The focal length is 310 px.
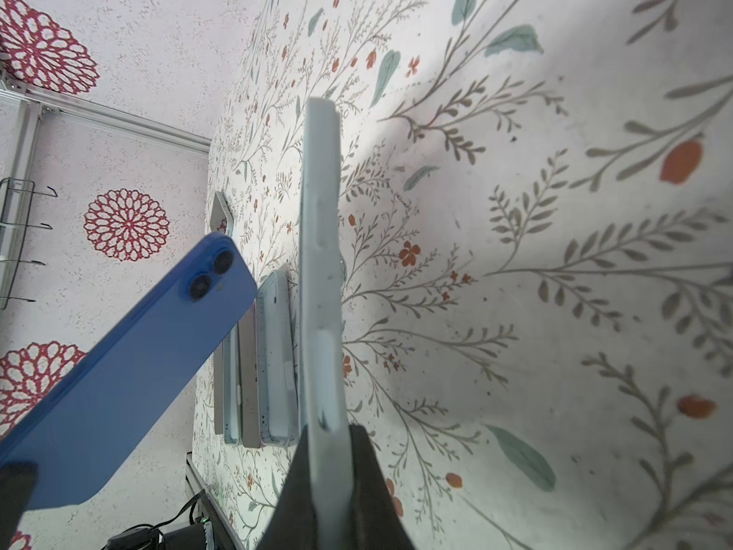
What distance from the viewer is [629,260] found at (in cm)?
10.0

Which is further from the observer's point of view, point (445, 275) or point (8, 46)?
point (8, 46)

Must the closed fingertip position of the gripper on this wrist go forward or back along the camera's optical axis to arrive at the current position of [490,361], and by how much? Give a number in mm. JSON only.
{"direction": "forward", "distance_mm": 36}

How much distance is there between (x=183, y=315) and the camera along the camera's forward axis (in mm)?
163

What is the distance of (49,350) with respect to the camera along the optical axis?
0.56 metres

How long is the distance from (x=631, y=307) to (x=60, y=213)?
915 mm

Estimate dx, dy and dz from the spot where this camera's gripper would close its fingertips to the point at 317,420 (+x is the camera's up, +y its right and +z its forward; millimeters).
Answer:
(17, -1, -25)

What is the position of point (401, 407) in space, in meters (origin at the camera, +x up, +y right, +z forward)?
(-0.065, 0.017, 0.167)

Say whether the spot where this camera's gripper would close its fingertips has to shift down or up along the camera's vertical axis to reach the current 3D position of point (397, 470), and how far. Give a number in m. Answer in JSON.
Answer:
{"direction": "down", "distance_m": 0.048}

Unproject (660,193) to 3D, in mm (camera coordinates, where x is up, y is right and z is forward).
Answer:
(22, 83, 96)

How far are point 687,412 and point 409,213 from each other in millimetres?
122

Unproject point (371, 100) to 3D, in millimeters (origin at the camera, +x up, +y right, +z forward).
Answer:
(112, 3, 210)

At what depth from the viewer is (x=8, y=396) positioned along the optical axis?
1.683 ft

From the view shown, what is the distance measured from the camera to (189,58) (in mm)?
587

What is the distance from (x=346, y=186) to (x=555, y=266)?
15.0 cm

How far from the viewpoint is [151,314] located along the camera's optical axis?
14.4 cm

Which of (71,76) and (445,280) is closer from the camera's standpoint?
(445,280)

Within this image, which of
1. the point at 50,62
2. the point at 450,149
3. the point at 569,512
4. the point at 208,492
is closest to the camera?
the point at 569,512

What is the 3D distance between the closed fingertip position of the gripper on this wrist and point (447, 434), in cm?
7.0

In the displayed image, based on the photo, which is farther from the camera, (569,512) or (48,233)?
(48,233)

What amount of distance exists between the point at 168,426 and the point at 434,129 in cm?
79.9

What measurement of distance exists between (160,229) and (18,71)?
391 mm

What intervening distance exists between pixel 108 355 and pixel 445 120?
194mm

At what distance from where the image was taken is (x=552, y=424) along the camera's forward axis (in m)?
0.11

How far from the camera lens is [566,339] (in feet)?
0.36

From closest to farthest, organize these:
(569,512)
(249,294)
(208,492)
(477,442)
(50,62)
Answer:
(569,512)
(477,442)
(249,294)
(208,492)
(50,62)

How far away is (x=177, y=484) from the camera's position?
0.65 metres
